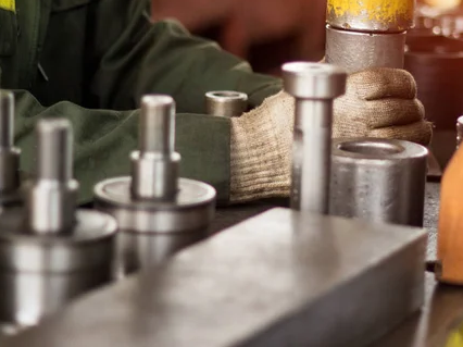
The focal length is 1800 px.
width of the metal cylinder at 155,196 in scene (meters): 0.1
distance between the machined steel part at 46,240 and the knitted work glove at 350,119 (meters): 0.6
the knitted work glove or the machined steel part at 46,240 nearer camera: machined steel part
